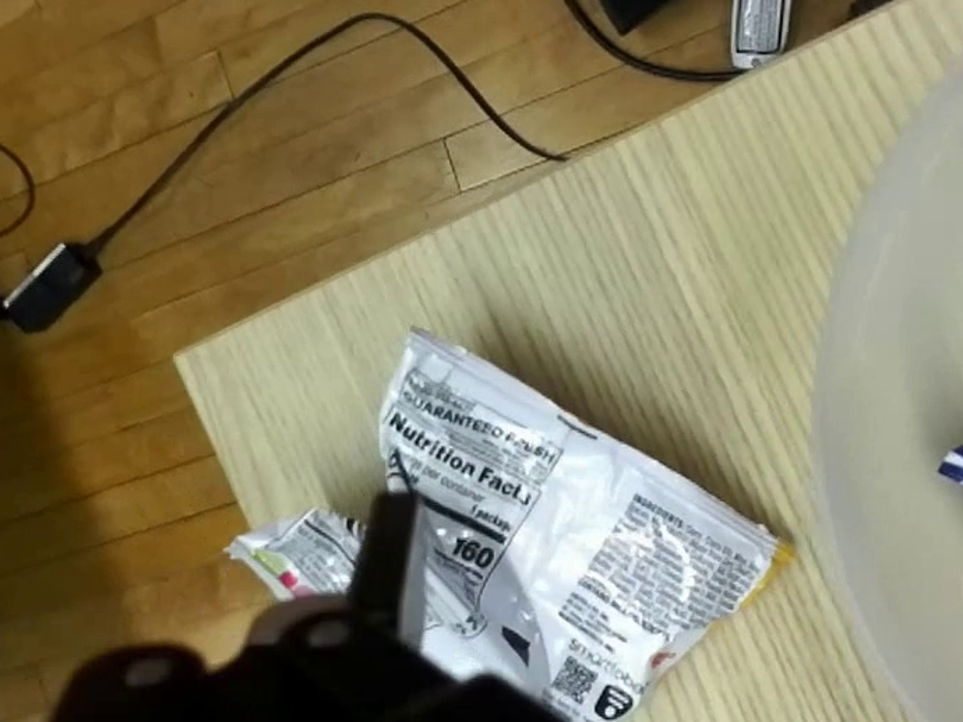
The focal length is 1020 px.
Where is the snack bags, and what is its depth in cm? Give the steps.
Location: (644, 550)
Edges: (385, 468), (689, 646)
Span in the image = √((689 − 385)² + (646 − 468)²) = 352 px
Physical span ≈ 9.8 cm
Distance from the camera = focal length × physical span ÷ span in the image = 1020 × 9.8 ÷ 352 = 28.4 cm
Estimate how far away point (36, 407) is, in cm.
119.1
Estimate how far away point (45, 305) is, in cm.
114.6
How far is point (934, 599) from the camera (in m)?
0.24
